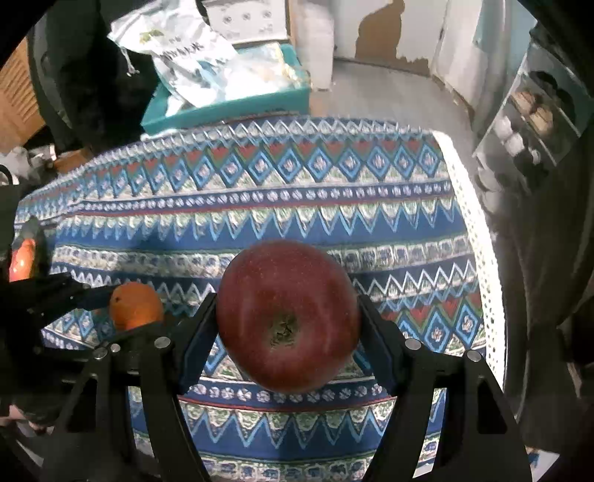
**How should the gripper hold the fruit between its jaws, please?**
Gently but firmly, to avoid bruising.

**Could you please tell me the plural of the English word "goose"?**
Geese

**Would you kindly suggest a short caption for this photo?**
Gripper around a red apple

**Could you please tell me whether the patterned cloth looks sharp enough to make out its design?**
Yes, its design is clear.

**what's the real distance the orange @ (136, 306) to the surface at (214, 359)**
The straight-line distance between the orange @ (136, 306) and the surface at (214, 359) is 9 centimetres.

